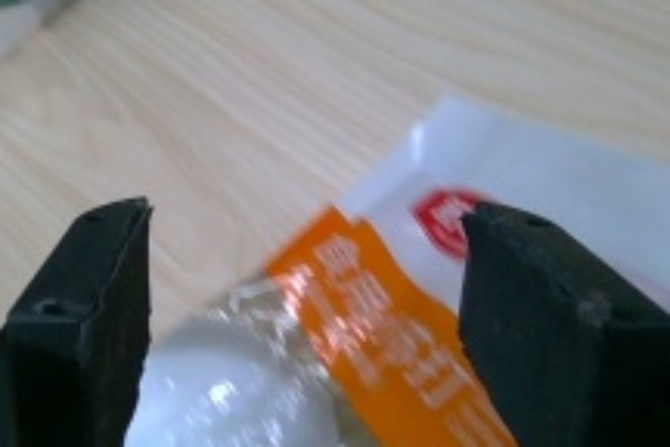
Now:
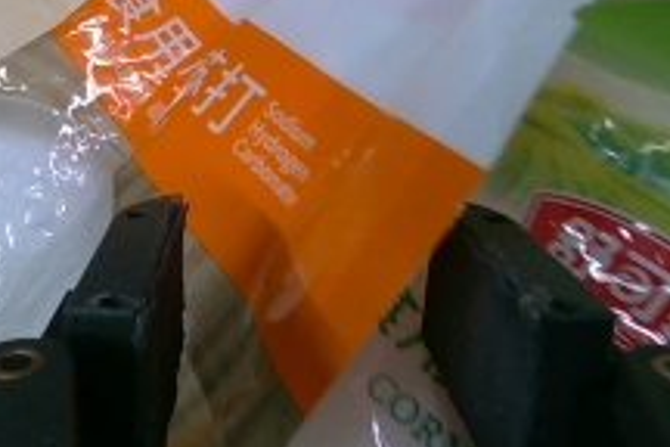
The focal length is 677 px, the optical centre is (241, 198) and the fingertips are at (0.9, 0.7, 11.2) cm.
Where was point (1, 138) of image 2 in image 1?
[227, 361]
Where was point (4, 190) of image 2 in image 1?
[229, 407]
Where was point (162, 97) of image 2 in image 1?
[366, 348]
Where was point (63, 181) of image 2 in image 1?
[276, 404]
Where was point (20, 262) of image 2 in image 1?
out of view
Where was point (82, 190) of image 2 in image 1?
[296, 418]
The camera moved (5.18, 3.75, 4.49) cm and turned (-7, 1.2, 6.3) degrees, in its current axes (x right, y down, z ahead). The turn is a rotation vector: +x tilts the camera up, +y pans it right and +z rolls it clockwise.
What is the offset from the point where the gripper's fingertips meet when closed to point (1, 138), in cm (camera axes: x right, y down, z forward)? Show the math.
Same point in image 1: (227, 361)
Lens distortion: small
With the camera's turn undone = (227, 361) rotated by (7, -1.2, -6.3) degrees = (226, 277)
Disparity in x = 226 - 1 = 225 px
Pixels from centre = 226 - 241 = -15 px
Depth = (focal length * move right - pixels from centre * move ahead) / disparity = (677 * 5.18 - (-15) * 4.49) / 225 = (3506.86 - (-67.35)) / 225 = 3574.21 / 225 = 15.9 cm
Right of the camera = (x - centre x) * depth / focal length = (1 - 241) * 15.9 / 677 = -5.6 cm
Down from the camera = (y - centre y) * depth / focal length = (138 - 198) * 15.9 / 677 = -1.4 cm
Offset = (right, down, depth) - fingertips = (-5.6, -1.4, 15.9) - (0.9, 0.7, 11.2) = (-6.5, -2.1, 4.7) cm
Would the fingertips close on that exact spot? no
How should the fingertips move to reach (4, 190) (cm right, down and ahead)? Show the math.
Same point in image 1: (229, 407)
Lens distortion: small
With the camera's turn undone = (229, 407) rotated by (7, -1.2, -6.3) degrees = (233, 320)
Disparity in x = 233 - 4 = 229 px
Pixels from centre = 233 - 241 = -8 px
Depth = (focal length * move right - pixels from centre * move ahead) / disparity = (677 * 5.18 - (-8) * 4.49) / 229 = (3506.86 - (-35.92)) / 229 = 3542.78 / 229 = 15.5 cm
Right of the camera = (x - centre x) * depth / focal length = (4 - 241) * 15.5 / 677 = -5.4 cm
Down from the camera = (y - centre y) * depth / focal length = (190 - 198) * 15.5 / 677 = -0.2 cm
Offset = (right, down, depth) - fingertips = (-5.4, -0.2, 15.5) - (0.9, 0.7, 11.2) = (-6.3, -0.9, 4.3) cm
Would the fingertips close on that exact spot? no
